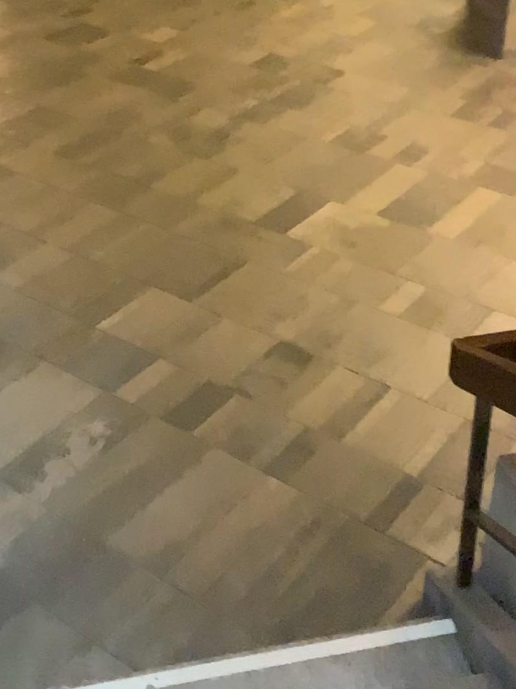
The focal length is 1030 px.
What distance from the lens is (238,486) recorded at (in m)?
3.79

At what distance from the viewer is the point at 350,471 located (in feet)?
12.6

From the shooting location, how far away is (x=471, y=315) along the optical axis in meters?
4.62

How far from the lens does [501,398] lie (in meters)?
2.51

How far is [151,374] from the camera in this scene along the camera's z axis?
4.31 metres

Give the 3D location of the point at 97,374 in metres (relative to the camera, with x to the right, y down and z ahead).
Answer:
(-0.67, 0.12, 4.31)

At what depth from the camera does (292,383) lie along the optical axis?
4258mm

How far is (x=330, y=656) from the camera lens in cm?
303

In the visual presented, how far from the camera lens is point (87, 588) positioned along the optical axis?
337 cm

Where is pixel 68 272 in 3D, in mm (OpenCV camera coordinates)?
(-917, -350, 4970)

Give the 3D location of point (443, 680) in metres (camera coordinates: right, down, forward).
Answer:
(0.49, 0.89, 2.83)

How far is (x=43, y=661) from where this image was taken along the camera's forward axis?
311 cm
